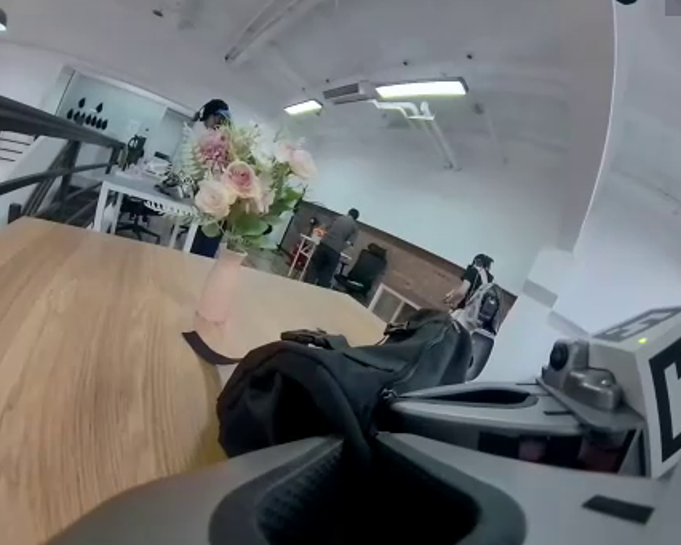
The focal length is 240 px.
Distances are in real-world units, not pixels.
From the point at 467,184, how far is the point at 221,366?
3.814m

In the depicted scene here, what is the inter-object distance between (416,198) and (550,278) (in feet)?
7.402

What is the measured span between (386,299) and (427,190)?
1.821 meters

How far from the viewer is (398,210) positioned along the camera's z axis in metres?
3.873

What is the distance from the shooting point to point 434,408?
0.356 ft

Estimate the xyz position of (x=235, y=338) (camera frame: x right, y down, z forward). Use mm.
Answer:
(-177, 105, 379)

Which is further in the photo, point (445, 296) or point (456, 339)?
point (445, 296)

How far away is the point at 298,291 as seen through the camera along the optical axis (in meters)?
0.802

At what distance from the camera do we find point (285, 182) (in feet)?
1.066

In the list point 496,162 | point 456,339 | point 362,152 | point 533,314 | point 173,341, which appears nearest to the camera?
point 173,341

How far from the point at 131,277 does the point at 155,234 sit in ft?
10.506

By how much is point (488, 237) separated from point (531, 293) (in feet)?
3.059

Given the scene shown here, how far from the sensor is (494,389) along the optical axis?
0.132m

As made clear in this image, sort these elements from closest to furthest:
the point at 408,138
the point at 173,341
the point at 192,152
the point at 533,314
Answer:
the point at 192,152, the point at 173,341, the point at 533,314, the point at 408,138

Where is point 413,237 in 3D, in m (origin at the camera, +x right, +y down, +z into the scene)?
(1.096, -0.555, 3.616)

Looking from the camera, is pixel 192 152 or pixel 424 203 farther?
pixel 424 203

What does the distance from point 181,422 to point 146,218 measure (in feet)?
11.371

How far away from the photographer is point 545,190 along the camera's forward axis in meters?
2.488

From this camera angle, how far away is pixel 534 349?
2.152m

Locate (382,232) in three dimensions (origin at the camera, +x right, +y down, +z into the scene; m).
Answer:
(0.693, -0.671, 3.998)

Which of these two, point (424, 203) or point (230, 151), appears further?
point (424, 203)

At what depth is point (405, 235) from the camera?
370.8 centimetres

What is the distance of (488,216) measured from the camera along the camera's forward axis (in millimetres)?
2944
